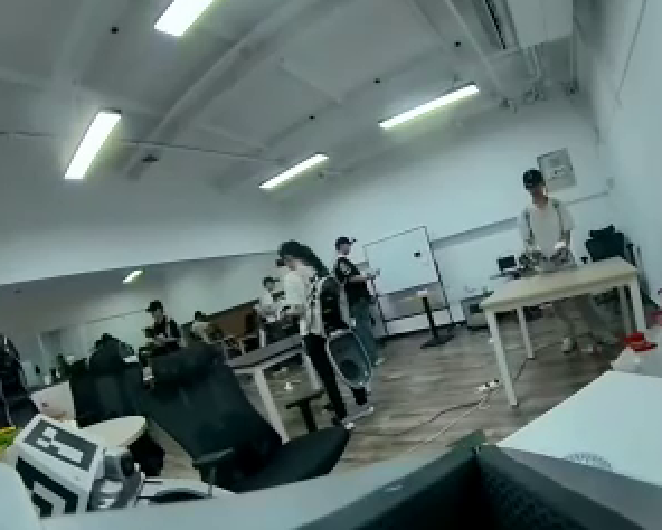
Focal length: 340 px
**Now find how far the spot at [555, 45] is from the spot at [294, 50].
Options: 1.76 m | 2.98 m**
2.98 m

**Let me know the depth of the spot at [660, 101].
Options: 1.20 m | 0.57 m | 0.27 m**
1.20 m

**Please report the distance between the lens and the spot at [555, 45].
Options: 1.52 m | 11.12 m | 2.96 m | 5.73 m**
2.96 m

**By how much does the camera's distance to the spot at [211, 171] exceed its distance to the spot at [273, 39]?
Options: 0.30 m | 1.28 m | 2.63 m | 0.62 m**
2.63 m

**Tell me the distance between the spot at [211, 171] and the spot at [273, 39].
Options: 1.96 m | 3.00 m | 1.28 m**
3.00 m

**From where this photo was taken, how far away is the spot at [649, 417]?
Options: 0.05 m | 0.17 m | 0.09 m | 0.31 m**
0.31 m

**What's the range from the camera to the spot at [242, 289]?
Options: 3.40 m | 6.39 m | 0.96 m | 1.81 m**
6.39 m

